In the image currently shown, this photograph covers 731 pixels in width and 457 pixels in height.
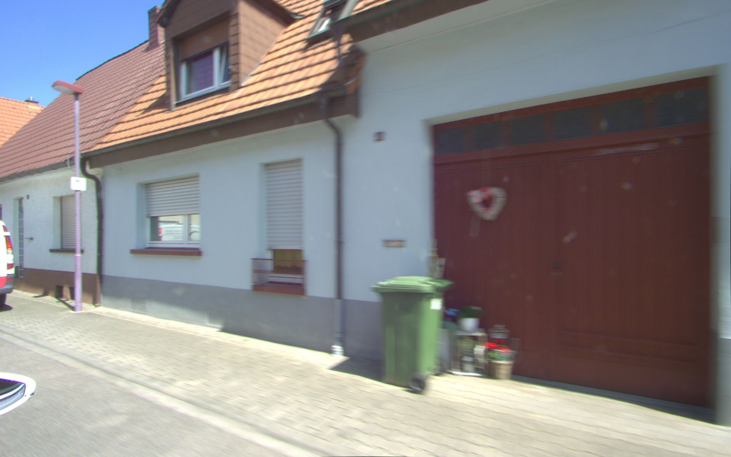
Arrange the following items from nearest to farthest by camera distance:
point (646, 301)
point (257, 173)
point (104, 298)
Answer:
point (646, 301) → point (257, 173) → point (104, 298)

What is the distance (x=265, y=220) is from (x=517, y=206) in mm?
3684

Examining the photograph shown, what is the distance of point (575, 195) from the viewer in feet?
12.5

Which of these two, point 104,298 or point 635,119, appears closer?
point 635,119

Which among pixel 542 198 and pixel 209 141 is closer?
pixel 542 198

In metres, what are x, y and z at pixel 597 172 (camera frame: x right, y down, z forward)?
(2.28, -0.60, 3.68)

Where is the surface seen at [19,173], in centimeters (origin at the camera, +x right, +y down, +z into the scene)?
(-909, -156, 982)

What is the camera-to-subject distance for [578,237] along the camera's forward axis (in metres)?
3.80

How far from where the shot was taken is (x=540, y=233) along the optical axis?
13.1 ft

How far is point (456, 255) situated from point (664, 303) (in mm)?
1979

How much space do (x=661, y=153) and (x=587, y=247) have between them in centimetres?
102

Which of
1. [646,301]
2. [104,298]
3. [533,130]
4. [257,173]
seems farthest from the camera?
[104,298]

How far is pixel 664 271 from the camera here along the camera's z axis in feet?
11.2

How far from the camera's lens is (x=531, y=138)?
394cm

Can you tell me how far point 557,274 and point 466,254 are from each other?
0.97m

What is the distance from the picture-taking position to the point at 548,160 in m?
3.91

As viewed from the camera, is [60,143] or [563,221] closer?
[563,221]

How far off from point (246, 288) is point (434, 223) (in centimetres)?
316

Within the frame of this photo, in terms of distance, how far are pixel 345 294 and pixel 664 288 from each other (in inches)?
132

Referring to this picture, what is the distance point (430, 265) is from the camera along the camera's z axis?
4.51 m

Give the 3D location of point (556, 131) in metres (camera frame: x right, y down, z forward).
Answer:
(1.98, -1.04, 3.87)

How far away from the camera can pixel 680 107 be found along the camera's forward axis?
338 centimetres

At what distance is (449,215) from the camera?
4474 millimetres
